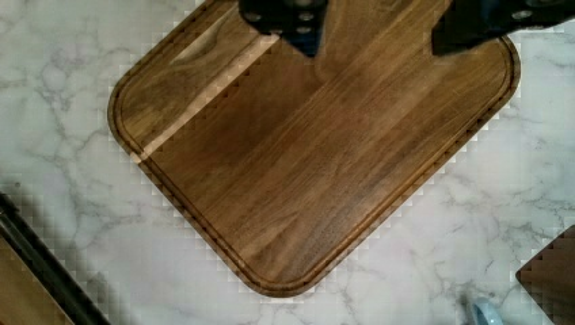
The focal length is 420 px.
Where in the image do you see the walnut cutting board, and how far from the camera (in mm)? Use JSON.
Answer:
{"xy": [312, 156], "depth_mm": 451}

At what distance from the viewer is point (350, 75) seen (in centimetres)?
46.0

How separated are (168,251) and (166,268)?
0.019 m

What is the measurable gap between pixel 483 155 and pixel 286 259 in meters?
0.239

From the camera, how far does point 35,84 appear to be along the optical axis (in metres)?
0.489

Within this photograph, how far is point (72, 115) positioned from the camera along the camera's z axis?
482 millimetres

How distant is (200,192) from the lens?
0.452 m

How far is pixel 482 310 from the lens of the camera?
0.419 metres

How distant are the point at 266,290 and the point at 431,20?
0.344 metres

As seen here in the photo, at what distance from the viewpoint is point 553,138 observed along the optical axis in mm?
454

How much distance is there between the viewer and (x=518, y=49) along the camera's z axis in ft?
1.518

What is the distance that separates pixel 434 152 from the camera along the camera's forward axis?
0.448 metres

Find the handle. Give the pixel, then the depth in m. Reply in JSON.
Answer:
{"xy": [41, 270], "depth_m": 0.372}

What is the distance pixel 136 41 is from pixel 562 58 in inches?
18.91

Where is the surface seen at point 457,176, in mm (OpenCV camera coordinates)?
(177, 20, 452)

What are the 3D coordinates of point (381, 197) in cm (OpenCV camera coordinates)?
(9.3, 4.2, 44.5)
